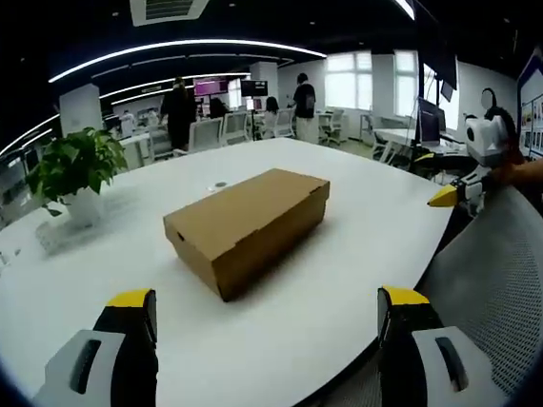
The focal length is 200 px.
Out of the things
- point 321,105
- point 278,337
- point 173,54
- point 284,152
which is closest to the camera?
point 278,337

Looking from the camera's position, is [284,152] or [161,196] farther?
[284,152]

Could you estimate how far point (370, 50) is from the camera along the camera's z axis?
12.059 feet

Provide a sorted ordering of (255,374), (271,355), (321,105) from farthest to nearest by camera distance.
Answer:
1. (321,105)
2. (271,355)
3. (255,374)

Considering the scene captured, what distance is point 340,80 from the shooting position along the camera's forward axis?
472.8cm

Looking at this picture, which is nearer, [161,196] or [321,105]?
[161,196]

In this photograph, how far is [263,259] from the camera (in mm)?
306

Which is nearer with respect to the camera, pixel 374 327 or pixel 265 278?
pixel 374 327

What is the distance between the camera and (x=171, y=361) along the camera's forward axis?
6.73 inches

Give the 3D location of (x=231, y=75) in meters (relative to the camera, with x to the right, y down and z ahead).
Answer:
(-1.338, -4.392, 5.817)

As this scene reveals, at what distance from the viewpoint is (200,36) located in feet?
9.885

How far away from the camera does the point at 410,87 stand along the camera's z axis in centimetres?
335.8

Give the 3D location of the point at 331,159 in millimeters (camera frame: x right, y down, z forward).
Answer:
(270, -200, 872)

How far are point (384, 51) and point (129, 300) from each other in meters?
5.890

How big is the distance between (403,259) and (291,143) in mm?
1017

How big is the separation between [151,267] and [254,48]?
245.29 inches

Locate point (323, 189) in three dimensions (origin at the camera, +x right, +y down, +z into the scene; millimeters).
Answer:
(105, -28, 397)

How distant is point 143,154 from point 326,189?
338.3 centimetres

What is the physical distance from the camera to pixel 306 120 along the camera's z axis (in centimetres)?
362.1

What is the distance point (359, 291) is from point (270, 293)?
0.139 m

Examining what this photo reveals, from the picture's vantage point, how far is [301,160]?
0.869 meters

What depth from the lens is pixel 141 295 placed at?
0.280ft

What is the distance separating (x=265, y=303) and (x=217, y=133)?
2278 mm
